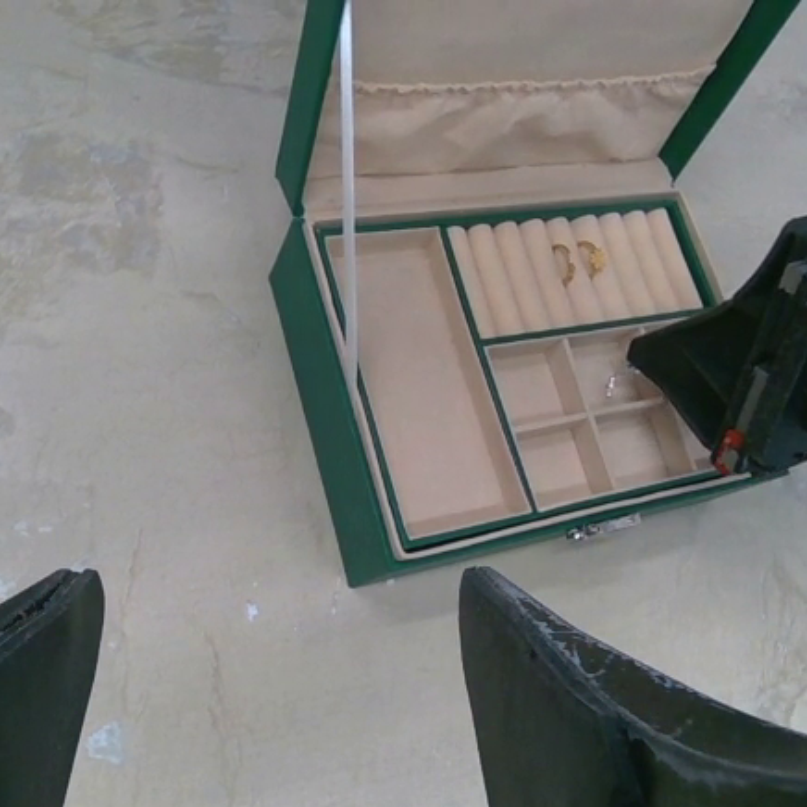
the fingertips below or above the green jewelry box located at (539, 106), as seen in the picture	below
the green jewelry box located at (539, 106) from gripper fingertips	32.0 cm
